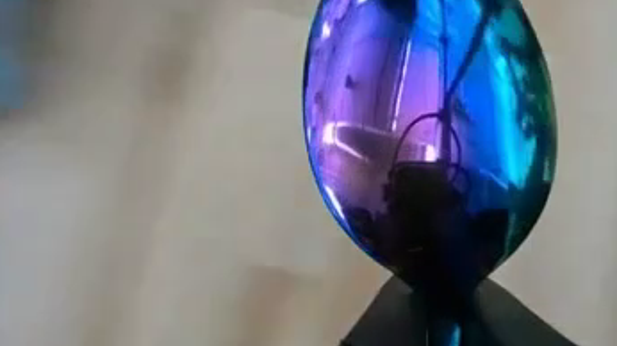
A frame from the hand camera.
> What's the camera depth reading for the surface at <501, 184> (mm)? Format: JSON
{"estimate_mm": 87}
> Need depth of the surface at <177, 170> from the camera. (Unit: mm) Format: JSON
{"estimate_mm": 300}
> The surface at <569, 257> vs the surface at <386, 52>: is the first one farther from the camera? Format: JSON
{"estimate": true}
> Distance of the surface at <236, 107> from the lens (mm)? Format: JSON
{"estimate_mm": 302}
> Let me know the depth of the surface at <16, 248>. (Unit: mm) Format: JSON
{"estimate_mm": 302}
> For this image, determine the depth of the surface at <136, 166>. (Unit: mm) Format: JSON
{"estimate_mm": 303}
